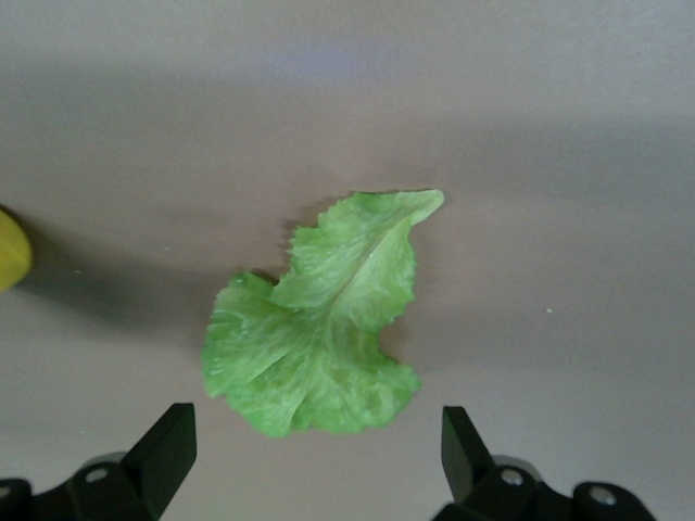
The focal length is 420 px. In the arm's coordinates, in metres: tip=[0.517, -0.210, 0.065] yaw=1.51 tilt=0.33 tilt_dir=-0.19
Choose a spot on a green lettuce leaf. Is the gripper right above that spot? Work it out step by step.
Green lettuce leaf: at (295, 360)
Going straight down, the gripper lands at: (330, 342)
Offset right in the image: about -0.020 m
Offset up in the image: about -0.019 m
Image right, in the arm's axes = (cos(yaw), sin(yaw)) = (cos(1.51), sin(1.51)) = (0.061, 0.998)
Image up, in the arm's axes = (-sin(yaw), cos(yaw)) = (-0.998, 0.061)
Move = offset right * image right + offset up * image up = -0.020 * (0.061, 0.998) + (-0.019) * (-0.998, 0.061) = (0.018, -0.021) m
New position = tip + move = (0.517, -0.210) + (0.018, -0.021) = (0.535, -0.231) m
Distance to move = sqrt(0.018^2 + (-0.021)^2) = 0.028 m
Lined up (within 0.02 m)? 0.028 >= 0.02, so no
